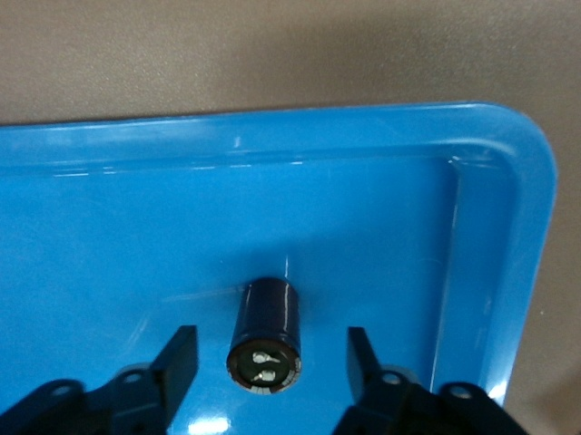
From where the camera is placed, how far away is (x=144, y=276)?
0.169 metres

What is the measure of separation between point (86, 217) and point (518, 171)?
0.583 feet

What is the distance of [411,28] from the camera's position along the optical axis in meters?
0.130

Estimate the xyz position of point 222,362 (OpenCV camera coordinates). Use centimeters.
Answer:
(-3.8, 7.6, 18.9)

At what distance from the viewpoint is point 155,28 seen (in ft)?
0.426

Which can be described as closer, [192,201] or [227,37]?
[227,37]

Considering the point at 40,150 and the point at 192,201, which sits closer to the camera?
the point at 40,150

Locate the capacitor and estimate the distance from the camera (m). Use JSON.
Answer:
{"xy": [265, 335], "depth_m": 0.133}

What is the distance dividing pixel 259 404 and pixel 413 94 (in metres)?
0.181

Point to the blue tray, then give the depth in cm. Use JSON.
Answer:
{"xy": [137, 227], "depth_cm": 16.0}

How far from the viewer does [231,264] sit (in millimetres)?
167

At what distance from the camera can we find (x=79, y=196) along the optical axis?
0.154 m

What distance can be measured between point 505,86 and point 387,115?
59mm

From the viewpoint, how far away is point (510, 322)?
5.92 inches

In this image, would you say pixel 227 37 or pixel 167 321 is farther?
pixel 167 321

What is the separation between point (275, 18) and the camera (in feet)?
0.423

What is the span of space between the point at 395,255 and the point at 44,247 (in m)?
0.165

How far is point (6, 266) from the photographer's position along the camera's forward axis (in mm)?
167

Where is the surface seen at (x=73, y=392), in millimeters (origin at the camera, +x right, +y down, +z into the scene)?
(-65, 51, 103)
